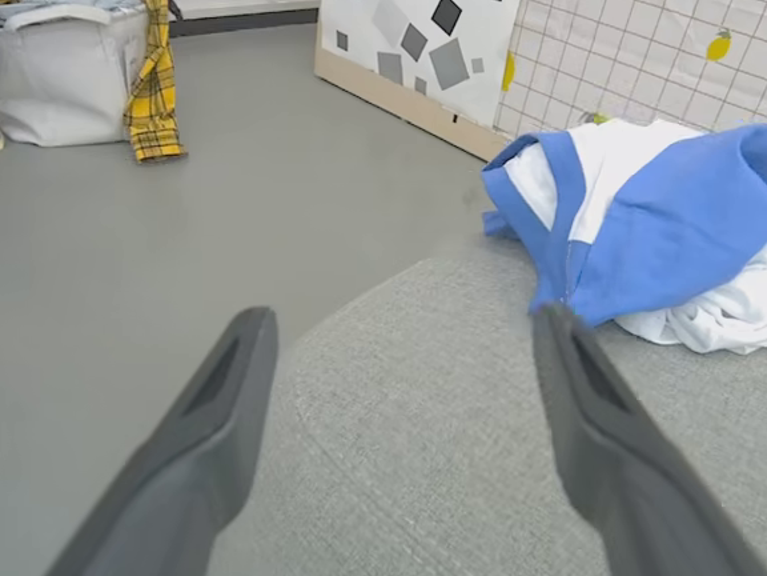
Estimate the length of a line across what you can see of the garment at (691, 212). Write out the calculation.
Physical size ≈ 8.9 cm
Endpoints: (689, 130), (694, 296)
Size in the image = √((694 - 689)² + (296 - 130)²) = 166 px
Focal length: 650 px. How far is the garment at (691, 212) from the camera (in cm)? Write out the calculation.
Depth = focal length · physical size / size in the image = 650 · 8.9 / 166 = 34.8 cm
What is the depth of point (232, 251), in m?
1.02
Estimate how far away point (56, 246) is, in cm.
98.2
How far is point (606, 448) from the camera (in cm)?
8.1
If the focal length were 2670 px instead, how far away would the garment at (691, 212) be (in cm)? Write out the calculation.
Depth = focal length · physical size / size in the image = 2670 · 8.9 / 166 = 143.2 cm
